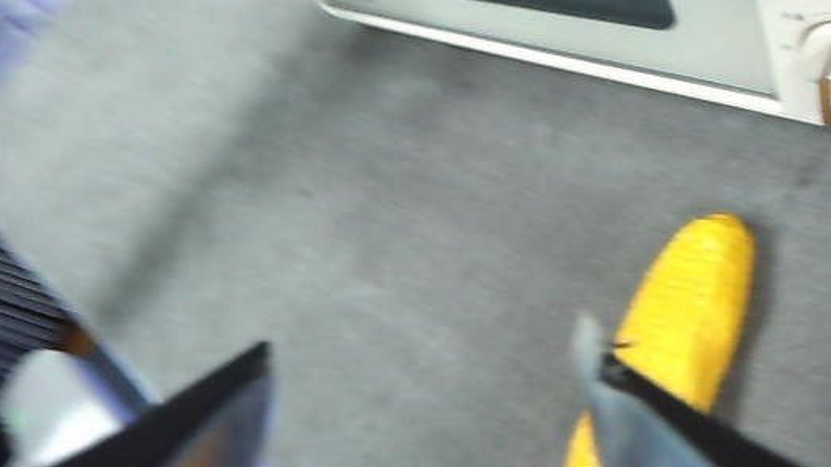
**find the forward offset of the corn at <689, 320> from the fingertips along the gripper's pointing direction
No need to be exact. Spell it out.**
Thirteen centimetres

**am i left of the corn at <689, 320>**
Yes

